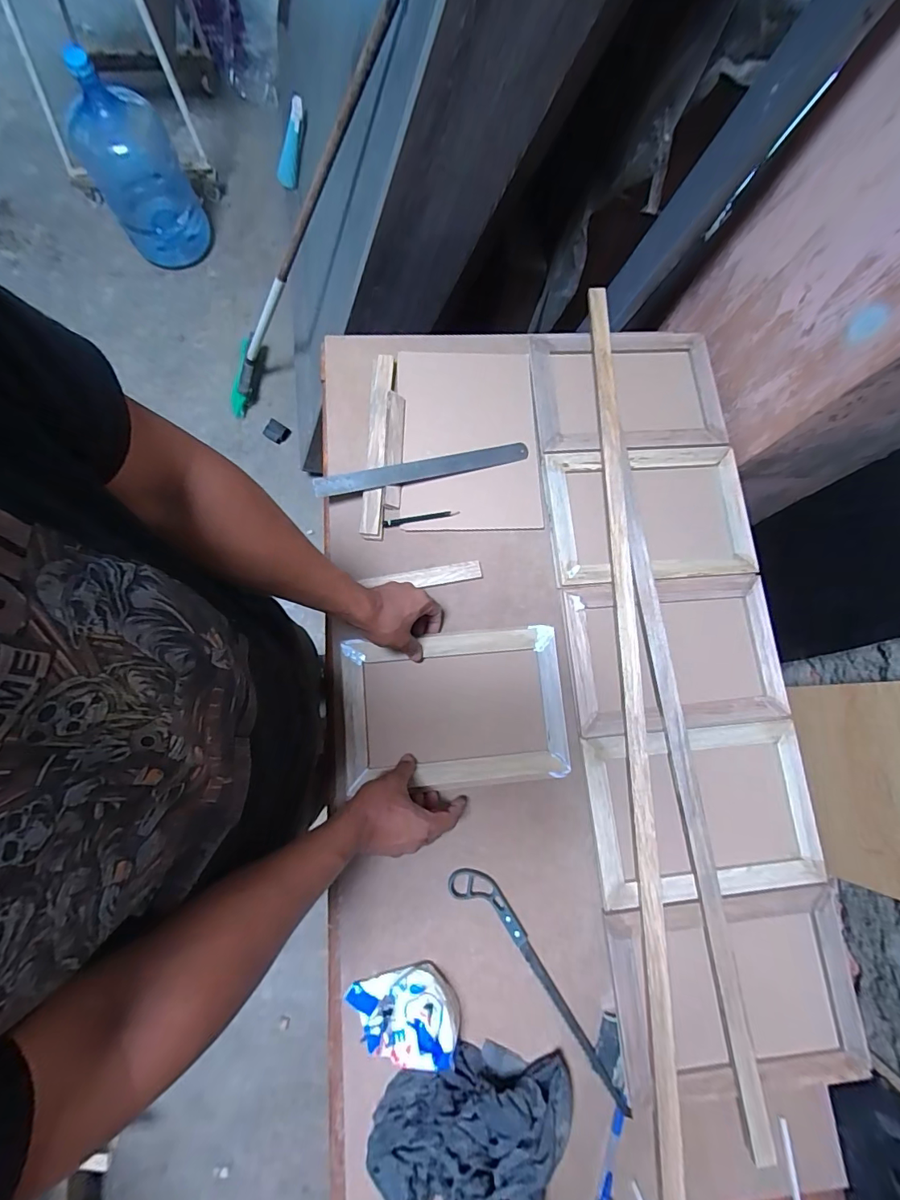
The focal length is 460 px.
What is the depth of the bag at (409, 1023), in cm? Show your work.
Endpoints: (344, 1002), (459, 1002)
Physical size ≈ 13.1 cm
Size in pixels = 459 − 344 = 115 px
Depth = focal length × physical size / size in pixels = 460 × 13.1 / 115 = 52.4 cm
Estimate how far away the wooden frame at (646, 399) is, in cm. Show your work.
Endpoints: (533, 396), (717, 389)
Physical size ≈ 29.5 cm
Size in pixels = √((717 − 533)² + (396 − 389)²) = 184 px
Depth = focal length × physical size / size in pixels = 460 × 29.5 / 184 = 73.8 cm
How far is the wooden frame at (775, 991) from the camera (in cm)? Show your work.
Endpoints: (615, 1009), (850, 974)
Physical size ≈ 28.8 cm
Size in pixels = √((850 − 615)² + (1009 − 974)²) = 238 px
Depth = focal length × physical size / size in pixels = 460 × 28.8 / 238 = 55.7 cm
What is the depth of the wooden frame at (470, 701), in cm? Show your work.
Endpoints: (342, 711), (565, 711)
Physical size ≈ 30.3 cm
Size in pixels = 565 − 342 = 223 px
Depth = focal length × physical size / size in pixels = 460 × 30.3 / 223 = 62.5 cm
